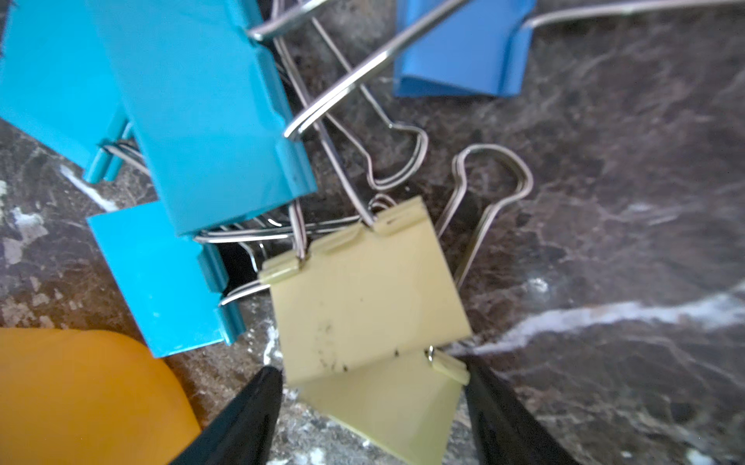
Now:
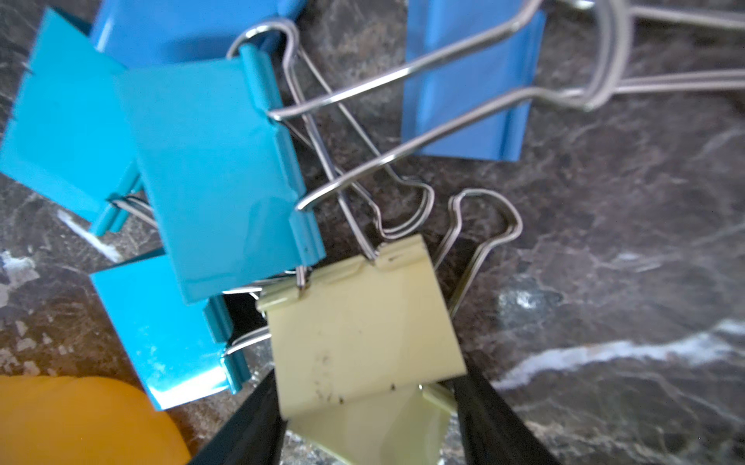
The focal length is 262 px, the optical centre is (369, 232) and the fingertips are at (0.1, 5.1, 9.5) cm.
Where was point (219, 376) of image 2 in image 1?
[214, 328]
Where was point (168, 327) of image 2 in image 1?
[167, 275]
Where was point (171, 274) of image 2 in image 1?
[164, 217]
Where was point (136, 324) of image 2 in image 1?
[134, 273]
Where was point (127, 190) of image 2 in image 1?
[117, 135]
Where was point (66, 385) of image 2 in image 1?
[77, 334]
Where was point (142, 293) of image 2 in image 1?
[143, 240]
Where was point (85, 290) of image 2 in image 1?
[90, 246]
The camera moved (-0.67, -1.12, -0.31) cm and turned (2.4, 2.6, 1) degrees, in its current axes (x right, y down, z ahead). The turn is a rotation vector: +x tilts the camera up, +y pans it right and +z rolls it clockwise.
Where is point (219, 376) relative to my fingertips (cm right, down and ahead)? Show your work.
In image 1: (214, 328)
Lens distortion: small, but non-square pixels can throw off triangulation
Depth by eye ~ 9.3 cm
Right of the camera ~ -5.3 cm
Down from the camera ~ 4.7 cm
From the fingertips = (right, down, depth) - fingertips = (-5.3, 4.7, 9.3) - (0.1, 5.1, 9.5) = (-5.4, -0.4, -0.2) cm
Between the fingers? no
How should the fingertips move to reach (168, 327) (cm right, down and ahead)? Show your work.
In image 1: (167, 275)
Lens distortion: small, but non-square pixels can throw off triangulation
Depth by eye ~ 8.7 cm
Right of the camera ~ -6.7 cm
Down from the camera ~ 2.9 cm
From the fingertips = (right, down, depth) - fingertips = (-6.7, 2.9, 8.7) - (0.1, 5.1, 9.5) = (-6.8, -2.2, -0.8) cm
Between the fingers? no
